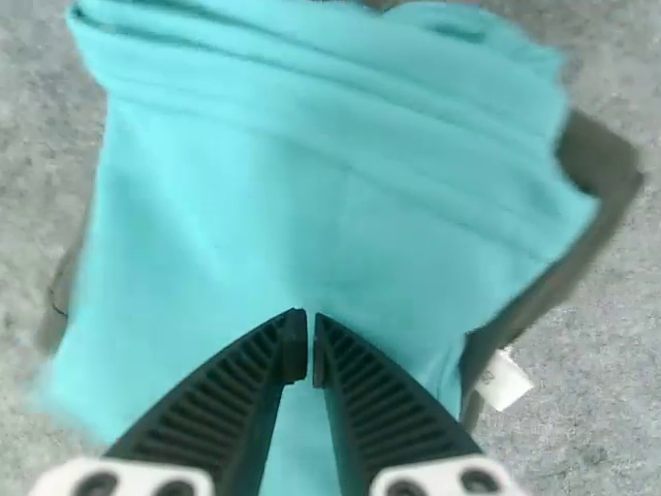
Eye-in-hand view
[request] Is the spot at pixel [470, 450] less than 1.5 in from the camera?
[reply] no
[request] Which would the camera see as farther away: the dark shirt at [594, 186] or the spot at pixel [177, 447]?
[reply] the dark shirt at [594, 186]
[request] Distance between the white tag at [505, 377] and the teal shirt at [311, 197] please
[inches] Round it.
[reply] 3 in
